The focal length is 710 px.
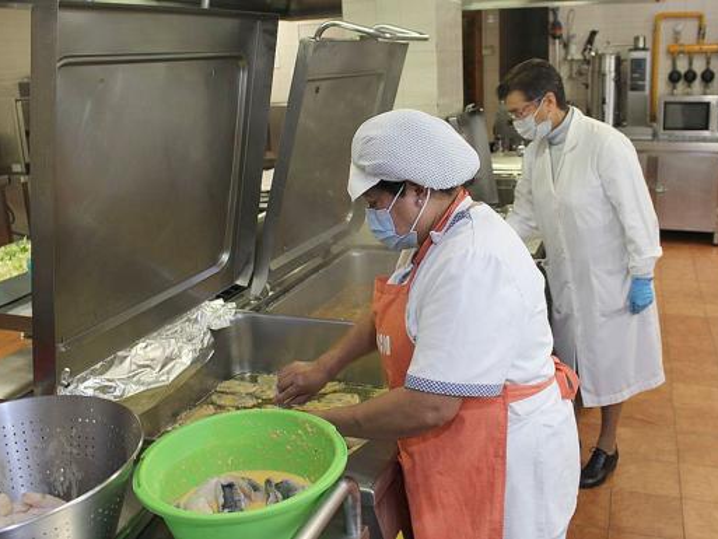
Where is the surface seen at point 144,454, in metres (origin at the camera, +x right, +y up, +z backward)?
(-0.33, -0.28, -1.10)

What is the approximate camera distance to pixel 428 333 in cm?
116

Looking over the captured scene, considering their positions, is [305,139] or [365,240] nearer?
[305,139]

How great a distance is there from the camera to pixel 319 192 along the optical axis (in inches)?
91.0

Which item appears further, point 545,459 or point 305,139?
point 305,139

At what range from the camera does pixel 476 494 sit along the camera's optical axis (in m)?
1.30

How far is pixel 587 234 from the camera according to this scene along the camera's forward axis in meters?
2.28

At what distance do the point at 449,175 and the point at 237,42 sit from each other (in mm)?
785

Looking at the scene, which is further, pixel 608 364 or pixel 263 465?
pixel 608 364

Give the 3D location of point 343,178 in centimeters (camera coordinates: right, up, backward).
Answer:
(-5, 31, -244)

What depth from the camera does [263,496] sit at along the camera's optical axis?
1107mm

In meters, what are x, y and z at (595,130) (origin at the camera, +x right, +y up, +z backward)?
(0.75, 0.44, -2.23)

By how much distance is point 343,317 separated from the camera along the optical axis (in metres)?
2.32

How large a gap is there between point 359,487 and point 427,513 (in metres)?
0.25

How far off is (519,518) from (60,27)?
1159 mm

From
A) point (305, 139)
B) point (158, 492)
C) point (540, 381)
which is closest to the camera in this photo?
point (158, 492)

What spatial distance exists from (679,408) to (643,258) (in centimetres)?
118

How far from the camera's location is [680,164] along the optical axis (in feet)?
17.2

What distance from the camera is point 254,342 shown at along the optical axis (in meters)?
1.98

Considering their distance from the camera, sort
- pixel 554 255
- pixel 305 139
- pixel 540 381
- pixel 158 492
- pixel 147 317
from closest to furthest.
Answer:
pixel 158 492 < pixel 540 381 < pixel 147 317 < pixel 305 139 < pixel 554 255

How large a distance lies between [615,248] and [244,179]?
3.93ft

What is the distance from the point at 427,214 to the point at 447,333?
0.73 feet

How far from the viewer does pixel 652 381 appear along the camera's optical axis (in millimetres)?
2460
